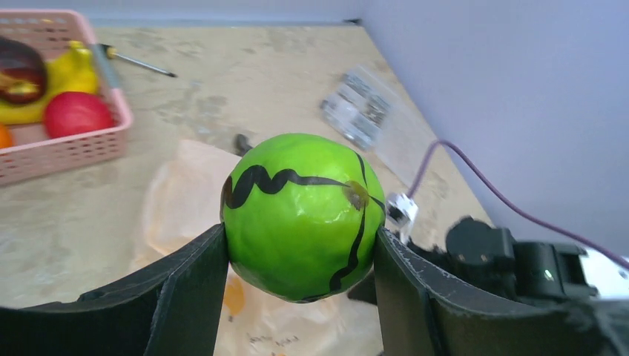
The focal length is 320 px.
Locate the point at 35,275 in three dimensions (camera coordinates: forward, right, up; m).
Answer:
(0.367, -0.330, -0.110)

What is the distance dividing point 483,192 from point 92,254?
2.644 ft

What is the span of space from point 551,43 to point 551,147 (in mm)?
205

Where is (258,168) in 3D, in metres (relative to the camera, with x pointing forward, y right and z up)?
(0.130, -0.025, 0.005)

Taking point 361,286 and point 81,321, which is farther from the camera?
point 361,286

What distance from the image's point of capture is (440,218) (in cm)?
71.0

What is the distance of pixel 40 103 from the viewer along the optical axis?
41.0cm

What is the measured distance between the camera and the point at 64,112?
0.388m

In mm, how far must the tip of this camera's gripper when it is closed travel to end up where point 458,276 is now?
269

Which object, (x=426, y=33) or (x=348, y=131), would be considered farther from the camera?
(x=426, y=33)

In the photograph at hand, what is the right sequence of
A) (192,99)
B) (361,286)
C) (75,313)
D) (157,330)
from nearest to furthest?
(75,313)
(157,330)
(361,286)
(192,99)

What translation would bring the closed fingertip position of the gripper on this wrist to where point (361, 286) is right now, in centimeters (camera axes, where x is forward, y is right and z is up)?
(33.5, 7.2, -13.6)

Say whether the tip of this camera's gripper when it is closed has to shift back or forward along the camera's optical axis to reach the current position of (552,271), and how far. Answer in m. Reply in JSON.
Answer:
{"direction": "forward", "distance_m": 0.212}

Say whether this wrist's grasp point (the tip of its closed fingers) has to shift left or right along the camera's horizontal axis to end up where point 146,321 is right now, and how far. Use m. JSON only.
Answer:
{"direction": "left", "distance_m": 0.031}

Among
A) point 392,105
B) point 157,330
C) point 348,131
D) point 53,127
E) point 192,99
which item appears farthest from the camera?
point 392,105

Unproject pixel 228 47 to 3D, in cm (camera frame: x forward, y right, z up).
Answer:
(65.6, -18.9, 27.7)

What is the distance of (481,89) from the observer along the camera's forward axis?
0.735 metres

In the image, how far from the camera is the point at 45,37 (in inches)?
17.79

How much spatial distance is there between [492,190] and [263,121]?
1.843ft

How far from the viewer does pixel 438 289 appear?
7.8 cm

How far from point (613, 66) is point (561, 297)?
463 mm

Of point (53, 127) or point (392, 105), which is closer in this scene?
point (53, 127)

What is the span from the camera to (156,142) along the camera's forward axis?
1.641 feet

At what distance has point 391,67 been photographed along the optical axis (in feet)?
2.986

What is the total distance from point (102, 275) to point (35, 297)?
64 millimetres

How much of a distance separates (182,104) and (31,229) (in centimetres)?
27.7

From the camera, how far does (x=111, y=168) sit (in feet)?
1.490
